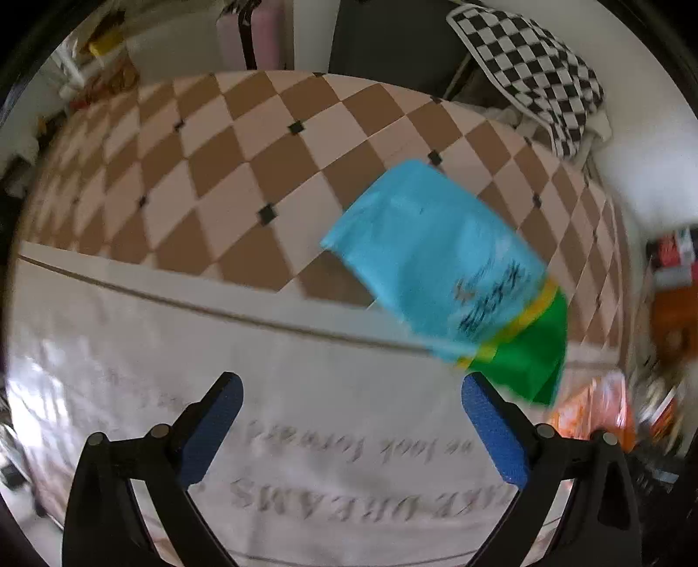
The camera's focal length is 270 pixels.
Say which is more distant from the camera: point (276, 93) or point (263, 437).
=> Point (276, 93)
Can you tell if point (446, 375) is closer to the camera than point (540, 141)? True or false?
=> True
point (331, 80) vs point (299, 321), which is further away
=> Point (331, 80)
